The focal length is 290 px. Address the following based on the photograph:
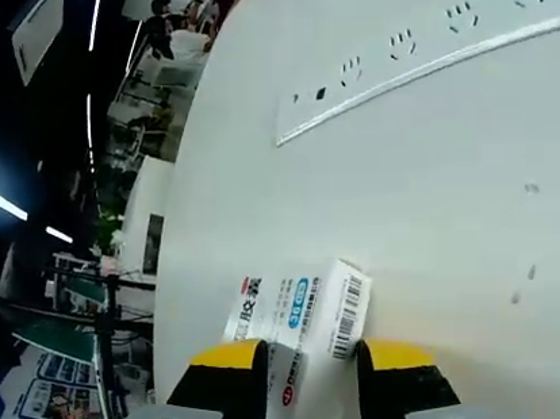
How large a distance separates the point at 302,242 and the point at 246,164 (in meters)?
0.136

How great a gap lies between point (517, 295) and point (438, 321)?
36 millimetres

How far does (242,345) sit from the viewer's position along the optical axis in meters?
0.102

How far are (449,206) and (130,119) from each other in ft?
18.135

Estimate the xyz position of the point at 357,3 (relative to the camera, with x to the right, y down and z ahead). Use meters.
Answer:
(0.063, -0.184, 0.199)

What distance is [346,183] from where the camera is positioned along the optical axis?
16.8 cm

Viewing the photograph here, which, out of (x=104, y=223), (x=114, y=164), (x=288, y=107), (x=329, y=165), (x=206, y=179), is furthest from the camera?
(x=114, y=164)

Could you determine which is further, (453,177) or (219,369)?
(453,177)

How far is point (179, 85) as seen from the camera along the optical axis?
2.213 meters

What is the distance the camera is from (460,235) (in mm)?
103

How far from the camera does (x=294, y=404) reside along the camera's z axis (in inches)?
3.78

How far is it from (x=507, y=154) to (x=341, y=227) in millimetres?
100

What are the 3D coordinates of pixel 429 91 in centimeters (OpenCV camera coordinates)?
(7.8, -6.4, 12.9)

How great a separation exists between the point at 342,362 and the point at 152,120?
5.426 meters

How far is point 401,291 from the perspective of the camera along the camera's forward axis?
121mm

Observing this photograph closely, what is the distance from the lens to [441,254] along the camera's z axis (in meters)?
0.108

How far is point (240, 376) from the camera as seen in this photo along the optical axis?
0.262 feet

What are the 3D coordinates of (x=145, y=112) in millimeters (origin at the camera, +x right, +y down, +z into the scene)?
(-2508, -1761, 4649)

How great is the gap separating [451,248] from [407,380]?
0.061m

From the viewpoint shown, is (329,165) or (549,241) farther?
(329,165)

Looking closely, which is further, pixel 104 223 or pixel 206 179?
pixel 104 223

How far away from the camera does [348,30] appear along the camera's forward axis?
0.660 ft

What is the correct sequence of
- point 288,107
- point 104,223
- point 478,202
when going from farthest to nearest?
point 104,223 > point 288,107 > point 478,202
